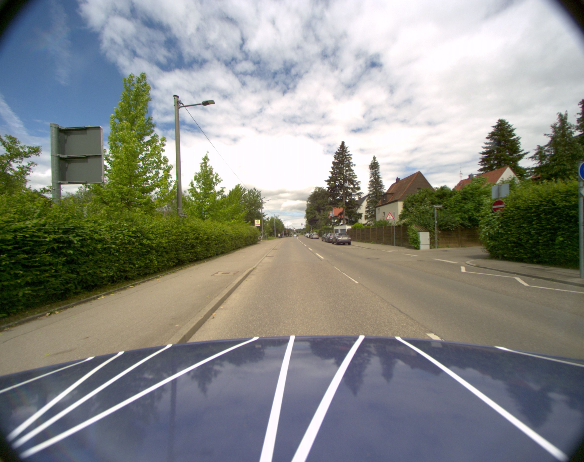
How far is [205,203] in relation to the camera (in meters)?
17.6

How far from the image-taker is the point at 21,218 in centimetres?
404

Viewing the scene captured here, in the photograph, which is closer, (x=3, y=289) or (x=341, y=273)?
(x=3, y=289)

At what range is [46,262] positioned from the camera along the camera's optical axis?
402 centimetres

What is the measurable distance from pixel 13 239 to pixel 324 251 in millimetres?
17020

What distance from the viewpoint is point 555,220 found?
295 inches

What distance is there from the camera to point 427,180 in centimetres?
3498

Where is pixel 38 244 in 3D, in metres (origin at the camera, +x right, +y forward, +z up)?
(-4.87, 3.92, -0.22)

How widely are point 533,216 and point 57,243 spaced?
14.9 m

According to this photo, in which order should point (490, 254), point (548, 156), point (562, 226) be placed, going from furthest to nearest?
point (548, 156) → point (490, 254) → point (562, 226)

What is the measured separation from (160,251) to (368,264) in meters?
9.49

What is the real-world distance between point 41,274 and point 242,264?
23.4 feet

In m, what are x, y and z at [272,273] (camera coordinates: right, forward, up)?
(-0.87, 8.44, -1.67)

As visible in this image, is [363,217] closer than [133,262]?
No

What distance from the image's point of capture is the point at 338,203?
5581cm

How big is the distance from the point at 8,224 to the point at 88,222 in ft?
6.06

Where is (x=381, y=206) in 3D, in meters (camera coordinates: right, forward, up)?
(17.84, 41.45, 5.44)

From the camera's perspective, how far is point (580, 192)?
6.83 m

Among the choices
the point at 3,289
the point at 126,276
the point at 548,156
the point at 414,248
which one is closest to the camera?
the point at 3,289

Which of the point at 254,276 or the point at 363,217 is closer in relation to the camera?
the point at 254,276

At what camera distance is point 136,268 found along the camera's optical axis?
6.30 meters

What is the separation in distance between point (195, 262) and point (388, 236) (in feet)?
59.4

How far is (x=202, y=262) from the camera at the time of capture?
1122 centimetres
